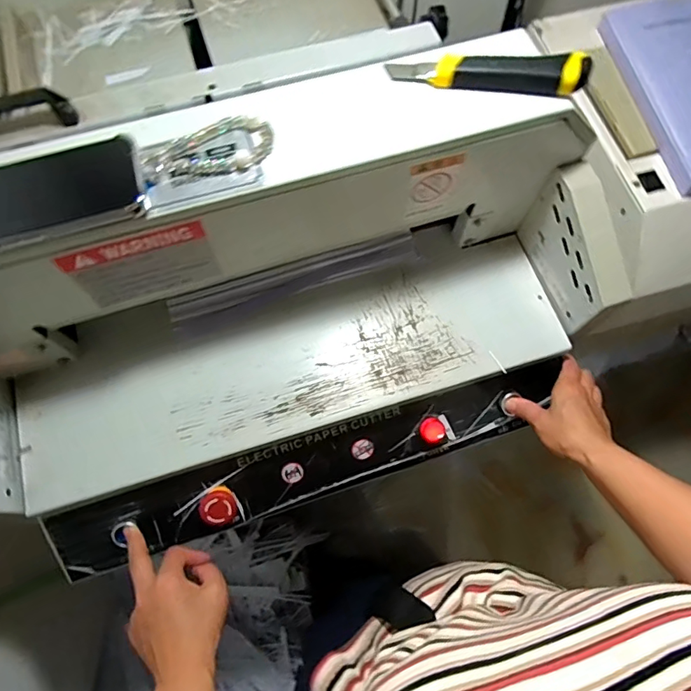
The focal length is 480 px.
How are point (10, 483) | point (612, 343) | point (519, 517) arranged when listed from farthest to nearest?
point (612, 343) > point (519, 517) > point (10, 483)

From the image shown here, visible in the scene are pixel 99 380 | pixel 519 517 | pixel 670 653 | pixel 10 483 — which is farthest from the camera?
pixel 519 517

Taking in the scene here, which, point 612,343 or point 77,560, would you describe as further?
point 612,343

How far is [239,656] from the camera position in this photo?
1.000 m

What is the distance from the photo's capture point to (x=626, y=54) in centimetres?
65.6

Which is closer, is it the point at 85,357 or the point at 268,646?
the point at 85,357

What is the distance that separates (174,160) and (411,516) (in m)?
1.185

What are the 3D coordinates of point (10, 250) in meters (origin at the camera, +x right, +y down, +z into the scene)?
(-0.251, -0.071, 0.363)

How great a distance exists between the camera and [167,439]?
0.511 m

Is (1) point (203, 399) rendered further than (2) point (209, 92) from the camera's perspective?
No

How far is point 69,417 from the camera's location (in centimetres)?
52.4

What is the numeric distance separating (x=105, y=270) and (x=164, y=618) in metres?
0.306

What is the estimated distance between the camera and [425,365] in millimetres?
540

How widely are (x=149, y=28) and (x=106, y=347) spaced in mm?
503

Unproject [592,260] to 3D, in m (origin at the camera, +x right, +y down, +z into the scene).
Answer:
(0.249, -0.086, 0.490)

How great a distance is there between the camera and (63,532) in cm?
51.5

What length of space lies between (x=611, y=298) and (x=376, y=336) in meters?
0.244

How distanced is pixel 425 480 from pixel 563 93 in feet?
3.682

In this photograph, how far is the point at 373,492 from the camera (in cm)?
135.4

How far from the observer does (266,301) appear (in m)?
0.577

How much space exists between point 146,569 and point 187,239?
31.7cm

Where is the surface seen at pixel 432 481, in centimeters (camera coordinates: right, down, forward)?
(24.5, 38.4, 136.9)

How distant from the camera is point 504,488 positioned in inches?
53.37
